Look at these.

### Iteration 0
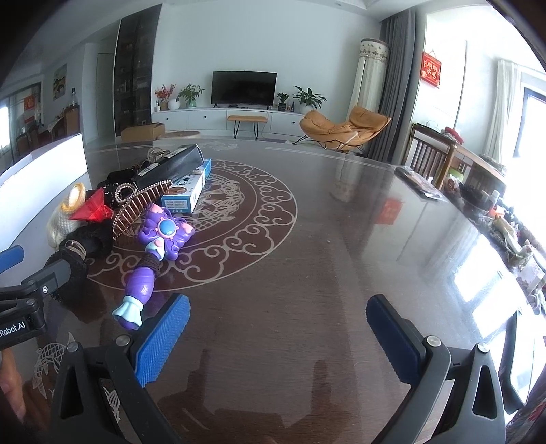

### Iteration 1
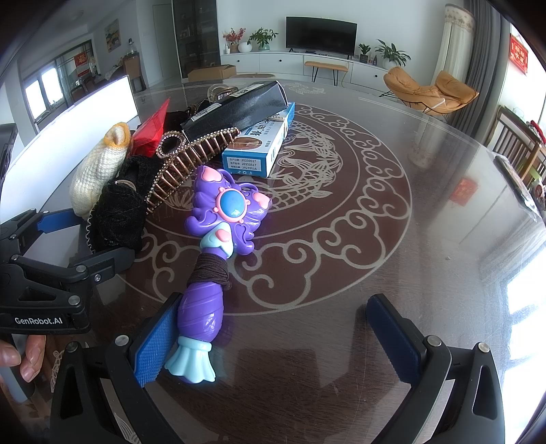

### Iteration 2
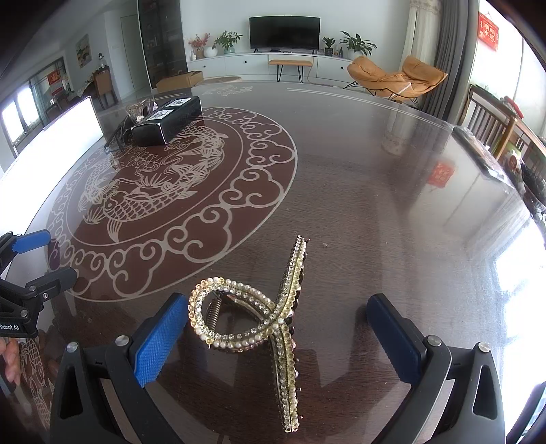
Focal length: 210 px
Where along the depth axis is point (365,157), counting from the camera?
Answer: 0.255 m
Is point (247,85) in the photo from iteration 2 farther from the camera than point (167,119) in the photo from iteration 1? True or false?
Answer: True
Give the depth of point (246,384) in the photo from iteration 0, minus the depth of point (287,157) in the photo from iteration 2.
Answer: -0.139 m
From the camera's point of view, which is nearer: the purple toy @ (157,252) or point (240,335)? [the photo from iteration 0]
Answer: Point (240,335)
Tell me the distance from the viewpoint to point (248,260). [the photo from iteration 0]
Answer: 0.197 m
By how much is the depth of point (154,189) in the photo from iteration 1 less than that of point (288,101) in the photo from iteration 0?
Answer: 2.204 m
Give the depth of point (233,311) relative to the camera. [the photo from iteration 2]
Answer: 0.146 m
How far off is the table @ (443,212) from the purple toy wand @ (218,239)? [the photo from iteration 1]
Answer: 0.203 m
